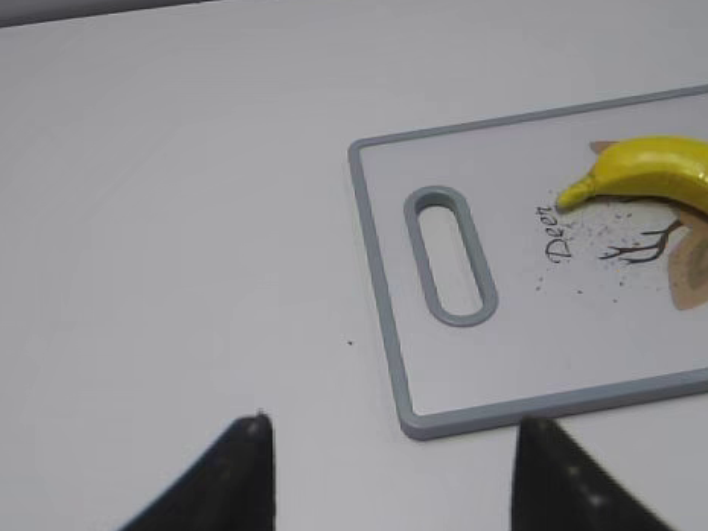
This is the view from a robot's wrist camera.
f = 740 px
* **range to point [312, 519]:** 14 inches
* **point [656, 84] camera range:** 21 inches
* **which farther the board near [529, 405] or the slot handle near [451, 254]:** The slot handle
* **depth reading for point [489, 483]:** 14 inches
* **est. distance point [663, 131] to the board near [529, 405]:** 9 inches
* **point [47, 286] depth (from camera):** 18 inches
